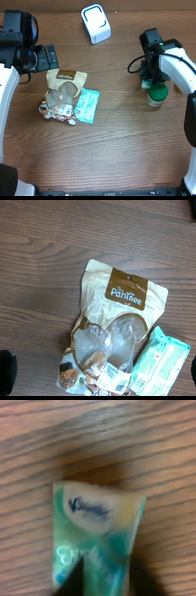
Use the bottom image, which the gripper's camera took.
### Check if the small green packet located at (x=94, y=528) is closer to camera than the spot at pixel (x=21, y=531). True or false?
True

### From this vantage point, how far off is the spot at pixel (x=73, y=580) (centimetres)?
6.6 centimetres

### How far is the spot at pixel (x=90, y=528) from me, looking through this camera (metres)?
0.091 metres

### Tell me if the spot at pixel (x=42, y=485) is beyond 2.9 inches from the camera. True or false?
True

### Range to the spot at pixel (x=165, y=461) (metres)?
0.122 metres

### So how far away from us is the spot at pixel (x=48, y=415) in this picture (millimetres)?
114 millimetres

